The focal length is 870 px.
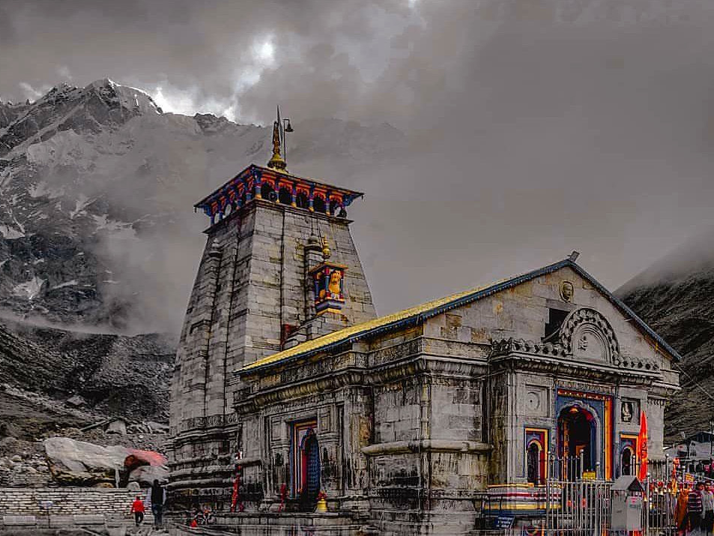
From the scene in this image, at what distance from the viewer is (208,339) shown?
118 ft

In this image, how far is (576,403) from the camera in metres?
24.1

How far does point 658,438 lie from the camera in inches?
1078

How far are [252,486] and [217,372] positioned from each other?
21.2 feet

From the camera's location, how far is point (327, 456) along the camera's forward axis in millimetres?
25250

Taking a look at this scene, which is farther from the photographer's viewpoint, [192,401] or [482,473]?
[192,401]

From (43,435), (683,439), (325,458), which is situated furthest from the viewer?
(43,435)

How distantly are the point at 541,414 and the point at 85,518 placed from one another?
62.2ft

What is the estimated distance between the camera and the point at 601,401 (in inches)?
970

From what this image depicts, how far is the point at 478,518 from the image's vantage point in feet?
74.1

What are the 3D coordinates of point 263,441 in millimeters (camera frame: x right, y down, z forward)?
(-3082, 5719, 28595)

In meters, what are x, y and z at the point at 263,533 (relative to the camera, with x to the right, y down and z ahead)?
(-2.65, 7.50, 24.58)

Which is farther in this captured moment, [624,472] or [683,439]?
[683,439]

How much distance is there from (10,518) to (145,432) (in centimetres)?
3573

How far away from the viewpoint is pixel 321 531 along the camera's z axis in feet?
74.8

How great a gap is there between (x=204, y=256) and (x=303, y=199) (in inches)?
200

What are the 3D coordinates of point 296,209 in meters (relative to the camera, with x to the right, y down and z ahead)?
(-2.65, -2.55, 37.88)

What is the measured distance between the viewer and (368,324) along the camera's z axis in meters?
27.9

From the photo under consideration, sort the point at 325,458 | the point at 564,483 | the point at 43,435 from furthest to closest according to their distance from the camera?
the point at 43,435 > the point at 325,458 > the point at 564,483

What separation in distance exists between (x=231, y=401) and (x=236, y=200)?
9.29 meters

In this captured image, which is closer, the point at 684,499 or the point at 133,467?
the point at 684,499

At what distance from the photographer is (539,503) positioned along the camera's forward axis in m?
22.1

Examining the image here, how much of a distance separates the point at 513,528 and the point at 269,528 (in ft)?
22.7
